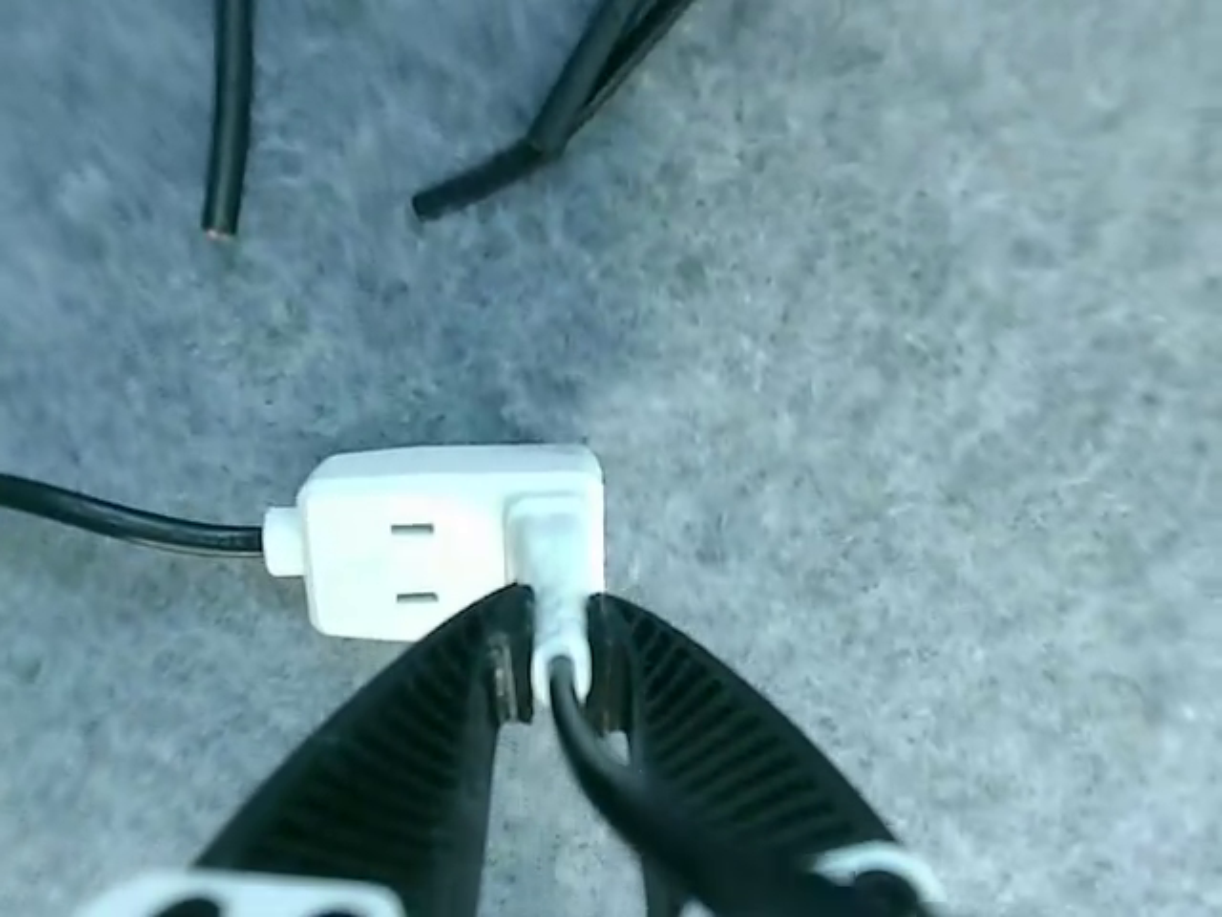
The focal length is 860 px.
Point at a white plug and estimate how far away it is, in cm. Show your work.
Location: (401, 535)
Endpoints: (292, 508), (603, 570)
Apparent size = √((603 - 292)² + (570 - 508)²) = 317 px
Actual size ≈ 5.0 cm
Depth = focal length · actual size / apparent size = 860 · 5.0 / 317 = 13.6 cm
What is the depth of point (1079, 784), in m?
0.176
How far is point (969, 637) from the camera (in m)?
0.166
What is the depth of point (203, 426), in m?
0.155
